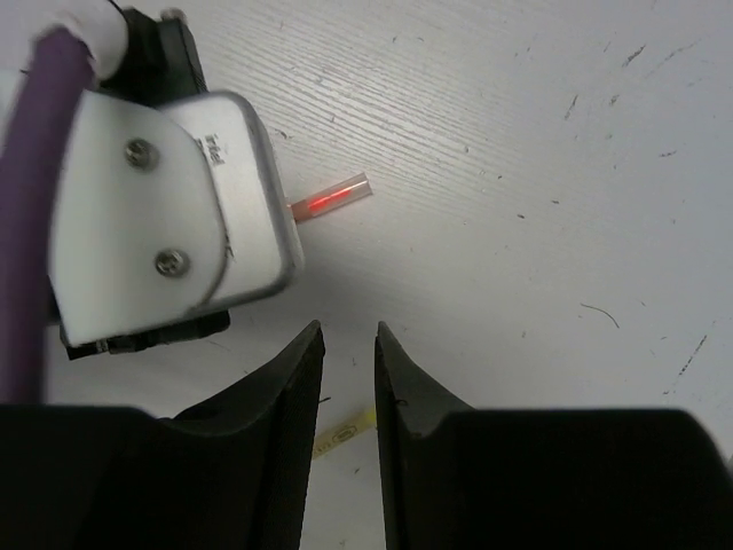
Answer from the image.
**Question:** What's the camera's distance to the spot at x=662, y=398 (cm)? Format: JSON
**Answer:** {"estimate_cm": 28.8}

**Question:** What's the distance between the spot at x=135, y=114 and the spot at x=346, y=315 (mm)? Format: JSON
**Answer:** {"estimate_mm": 214}

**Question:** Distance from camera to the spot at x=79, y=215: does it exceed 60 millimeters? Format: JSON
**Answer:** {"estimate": true}

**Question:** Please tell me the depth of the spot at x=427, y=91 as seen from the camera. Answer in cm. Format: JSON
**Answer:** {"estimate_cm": 26.2}

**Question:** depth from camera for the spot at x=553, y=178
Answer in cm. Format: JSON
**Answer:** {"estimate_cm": 26.8}

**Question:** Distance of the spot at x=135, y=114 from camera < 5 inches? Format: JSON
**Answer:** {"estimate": true}

